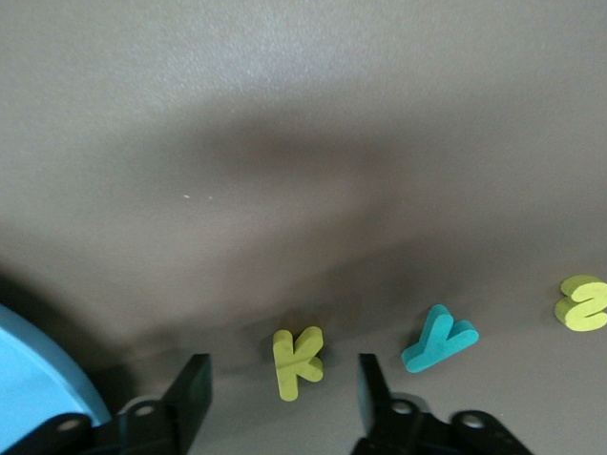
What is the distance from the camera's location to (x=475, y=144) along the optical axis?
0.452 feet

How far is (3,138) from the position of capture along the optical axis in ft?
0.435

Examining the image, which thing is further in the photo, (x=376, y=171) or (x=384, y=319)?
(x=384, y=319)

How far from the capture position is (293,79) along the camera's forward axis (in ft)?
0.423

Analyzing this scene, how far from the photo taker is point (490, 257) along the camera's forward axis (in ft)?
0.502

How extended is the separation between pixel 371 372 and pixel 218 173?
0.094m

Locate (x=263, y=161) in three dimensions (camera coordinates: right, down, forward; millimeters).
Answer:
(-15, -24, 138)

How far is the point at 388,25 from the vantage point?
0.408 ft

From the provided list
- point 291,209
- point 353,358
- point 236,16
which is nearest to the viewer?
point 236,16

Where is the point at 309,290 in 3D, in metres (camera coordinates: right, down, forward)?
(0.003, 0.027, 0.155)

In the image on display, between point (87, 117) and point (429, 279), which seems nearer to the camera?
point (87, 117)

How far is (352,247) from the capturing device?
15.0cm

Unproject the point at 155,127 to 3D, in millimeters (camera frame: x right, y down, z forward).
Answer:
(-53, -36, 133)

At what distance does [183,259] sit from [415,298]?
0.098 m

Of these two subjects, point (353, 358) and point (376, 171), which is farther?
point (353, 358)

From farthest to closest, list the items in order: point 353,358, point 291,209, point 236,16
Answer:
point 353,358, point 291,209, point 236,16

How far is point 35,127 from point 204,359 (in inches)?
4.24

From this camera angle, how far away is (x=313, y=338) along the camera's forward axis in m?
0.157

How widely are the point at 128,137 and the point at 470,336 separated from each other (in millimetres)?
160

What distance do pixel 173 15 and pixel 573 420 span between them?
0.253 metres

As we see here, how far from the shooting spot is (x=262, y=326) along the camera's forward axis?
16.0 centimetres

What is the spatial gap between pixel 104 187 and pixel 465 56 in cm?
13.9

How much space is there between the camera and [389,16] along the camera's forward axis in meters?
0.123
